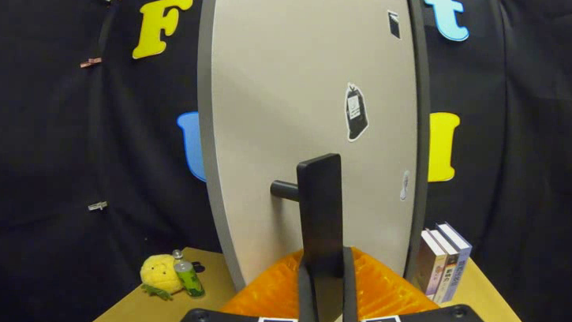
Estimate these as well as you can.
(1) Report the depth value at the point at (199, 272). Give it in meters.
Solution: 0.784 meters
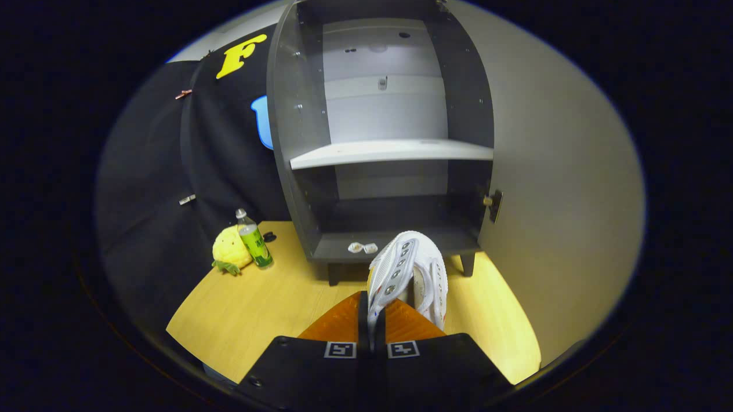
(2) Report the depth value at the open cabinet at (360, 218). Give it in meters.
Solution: 0.465 meters
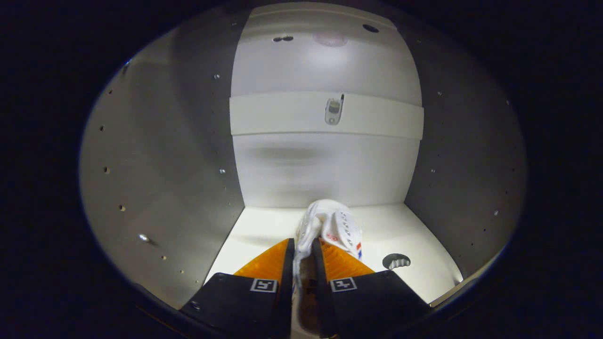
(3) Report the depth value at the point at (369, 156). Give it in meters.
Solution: 0.247 meters
